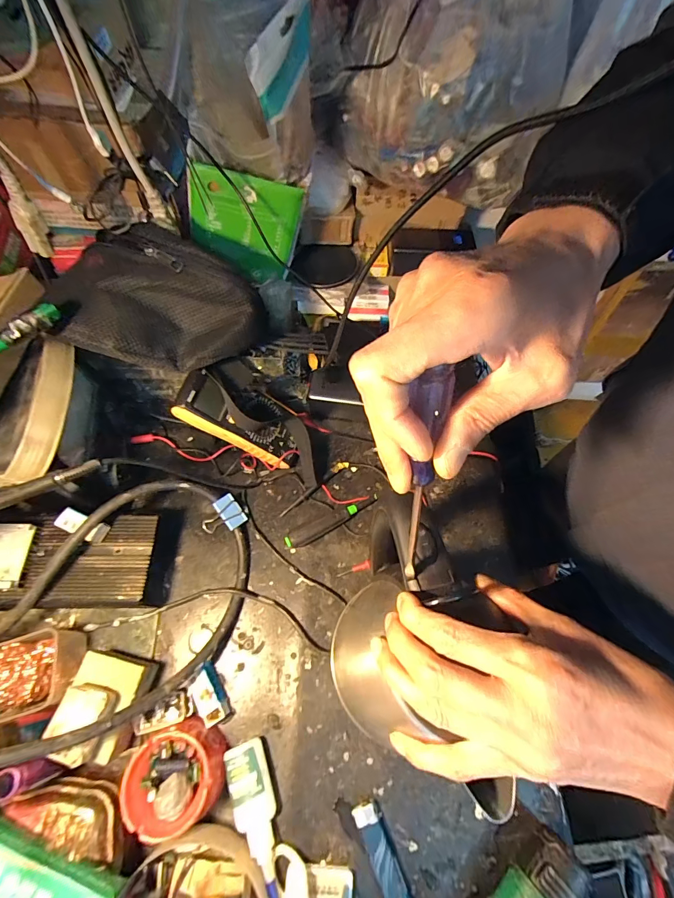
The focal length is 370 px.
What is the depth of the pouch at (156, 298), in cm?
39.8
